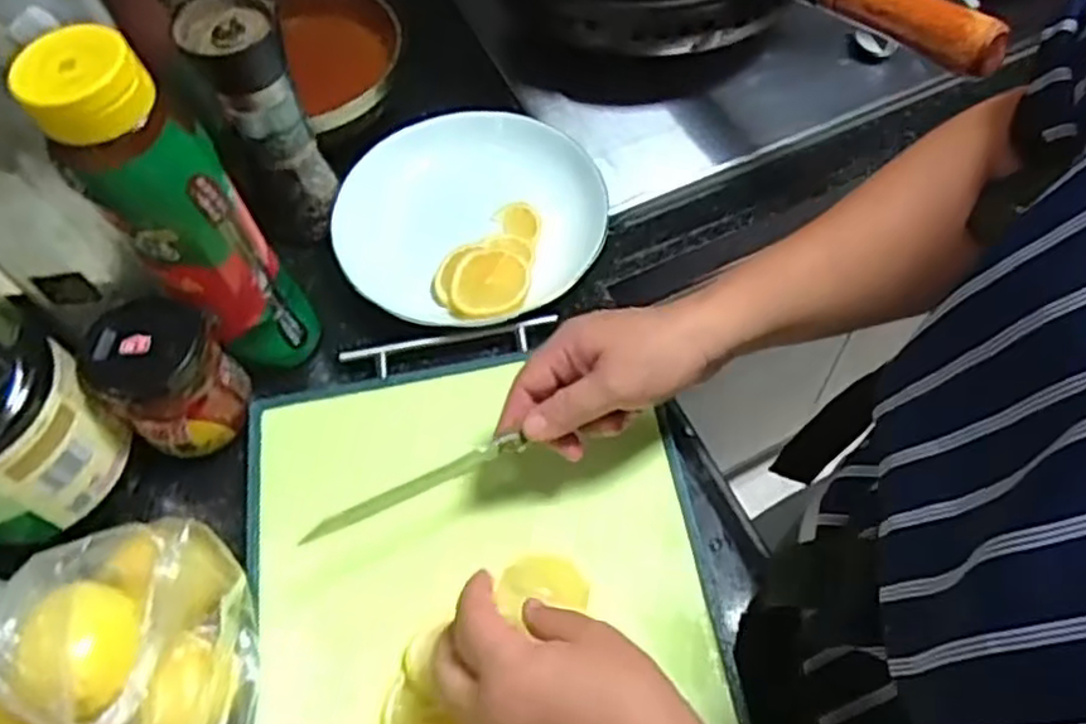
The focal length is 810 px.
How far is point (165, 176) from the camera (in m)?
0.435
